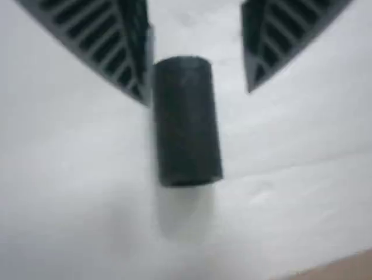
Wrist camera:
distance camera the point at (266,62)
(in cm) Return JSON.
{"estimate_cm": 8.5}
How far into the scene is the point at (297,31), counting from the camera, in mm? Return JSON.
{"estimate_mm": 71}
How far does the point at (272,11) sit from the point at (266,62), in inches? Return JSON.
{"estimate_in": 0.7}
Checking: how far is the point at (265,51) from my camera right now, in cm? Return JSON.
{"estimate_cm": 8.3}
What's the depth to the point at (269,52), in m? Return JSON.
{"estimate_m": 0.083}
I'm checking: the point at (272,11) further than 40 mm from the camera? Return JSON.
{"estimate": true}
